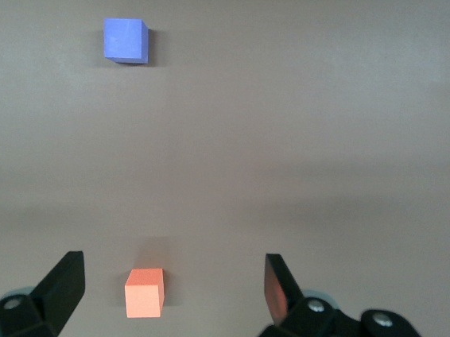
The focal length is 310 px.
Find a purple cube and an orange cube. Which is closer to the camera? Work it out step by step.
Purple cube: pixel (125, 40), depth ≈ 48.3 cm
Orange cube: pixel (144, 292), depth ≈ 54.8 cm
Depths: 48.3 < 54.8
Answer: purple cube
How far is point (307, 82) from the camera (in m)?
0.549
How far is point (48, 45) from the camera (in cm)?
54.4
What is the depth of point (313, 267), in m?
0.597
